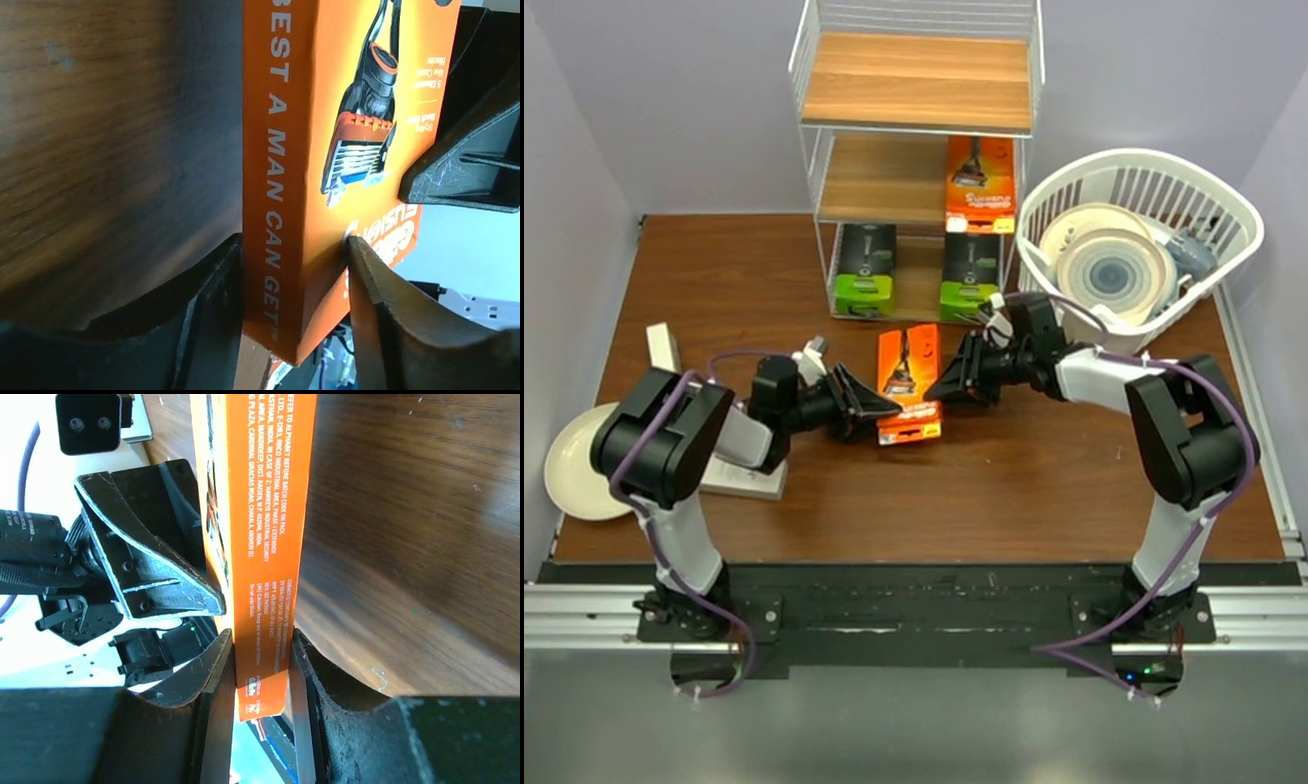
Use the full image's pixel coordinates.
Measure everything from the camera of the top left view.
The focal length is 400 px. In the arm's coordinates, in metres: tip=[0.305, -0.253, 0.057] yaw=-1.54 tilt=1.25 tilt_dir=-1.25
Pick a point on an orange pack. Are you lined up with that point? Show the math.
Orange pack: pixel (325, 112)
Where the gripper would land if lowered vertically: (180, 214)
Offset right in the image ≈ -0.011 m (as if seen from straight overhead; perspective puts the point's pixel right of the landing spot)
Offset up in the image ≈ 0.058 m
Image right, in the arm's axes = (cos(yaw), sin(yaw)) = (cos(-1.54), sin(-1.54)) = (0.031, -1.000)
Image up, in the arm's axes = (-sin(yaw), cos(yaw)) = (1.000, 0.031)
Move = offset right * image right + offset up * image up = -0.011 * (0.031, -1.000) + 0.058 * (1.000, 0.031) = (0.058, 0.013) m
Target = tip + move = (0.305, -0.253) + (0.058, 0.013) = (0.363, -0.240) m
Length of the move = sqrt(0.058^2 + 0.013^2) = 0.059 m
Lined up (within 0.02 m)? 0.059 >= 0.02, so no
